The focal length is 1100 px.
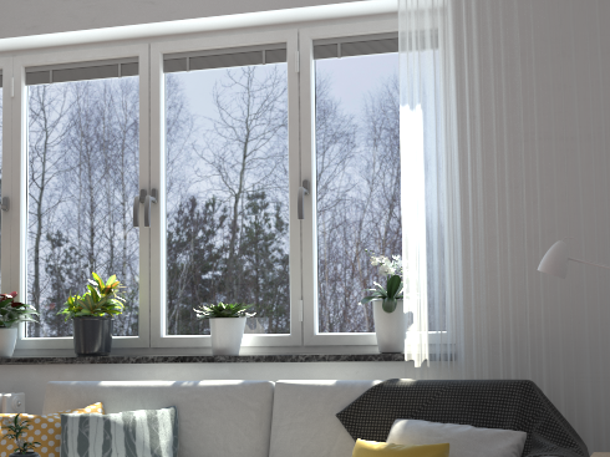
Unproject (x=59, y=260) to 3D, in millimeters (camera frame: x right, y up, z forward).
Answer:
(-1192, -157, 5472)

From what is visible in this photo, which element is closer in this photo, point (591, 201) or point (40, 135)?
point (591, 201)

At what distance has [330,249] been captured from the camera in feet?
16.4

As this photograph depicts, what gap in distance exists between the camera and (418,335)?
4.47 m

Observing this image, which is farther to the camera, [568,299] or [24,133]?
[24,133]

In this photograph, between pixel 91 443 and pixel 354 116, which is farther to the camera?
pixel 354 116

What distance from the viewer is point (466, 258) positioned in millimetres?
4424

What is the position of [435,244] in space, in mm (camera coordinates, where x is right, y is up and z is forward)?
(532, -66, 4488)

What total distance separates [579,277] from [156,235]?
2.04m

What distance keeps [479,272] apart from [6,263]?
2437 mm

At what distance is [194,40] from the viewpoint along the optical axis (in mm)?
5255

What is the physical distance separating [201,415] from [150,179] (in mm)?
1330

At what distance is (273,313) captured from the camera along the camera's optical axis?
5061mm

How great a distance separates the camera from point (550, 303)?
14.1ft

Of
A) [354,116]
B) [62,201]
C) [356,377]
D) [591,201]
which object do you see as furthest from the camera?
[62,201]

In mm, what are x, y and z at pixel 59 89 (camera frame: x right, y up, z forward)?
(-1210, 689, 5543)

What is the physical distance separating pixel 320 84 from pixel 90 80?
1193 mm

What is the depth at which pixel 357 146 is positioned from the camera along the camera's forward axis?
4976 millimetres

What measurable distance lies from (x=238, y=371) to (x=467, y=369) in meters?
1.03

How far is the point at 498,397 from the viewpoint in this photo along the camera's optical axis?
4073mm

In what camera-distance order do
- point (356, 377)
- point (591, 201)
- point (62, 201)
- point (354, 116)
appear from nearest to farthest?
point (591, 201) < point (356, 377) < point (354, 116) < point (62, 201)

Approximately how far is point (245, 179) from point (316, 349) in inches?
33.8

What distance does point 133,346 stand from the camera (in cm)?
525
